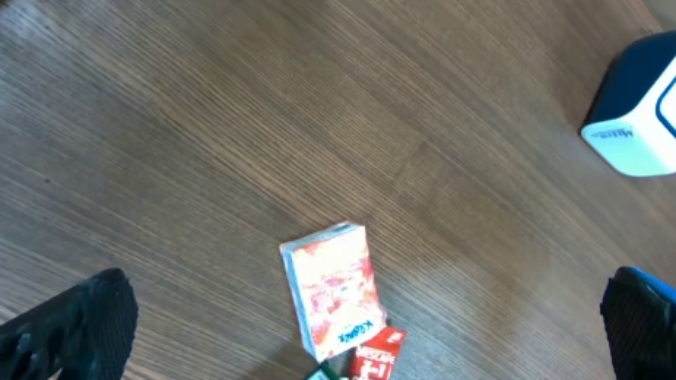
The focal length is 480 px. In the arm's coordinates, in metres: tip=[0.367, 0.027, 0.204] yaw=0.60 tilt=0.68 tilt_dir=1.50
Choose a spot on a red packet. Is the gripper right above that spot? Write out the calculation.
Red packet: pixel (375, 354)
Where the gripper would land: (208, 199)
Error right in the image ≈ 0.115 m
Error up in the image ≈ -0.111 m
Image right, in the arm's axes = (cos(yaw), sin(yaw)) = (cos(0.60), sin(0.60)) = (0.825, 0.565)
Image up, in the arm's axes = (-sin(yaw), cos(yaw)) = (-0.565, 0.825)
Move = error right × image right + error up × image up = 0.115 × (0.825, 0.565) + (-0.111) × (-0.565, 0.825) = (0.158, -0.027) m
Goal = tip + move = (0.367, 0.027) + (0.158, -0.027) = (0.525, 0.000) m
Length of the move = √(0.158² + (-0.027)²) = 0.160 m
Lined up (within 0.02 m)? 0.160 ≥ 0.02, so no
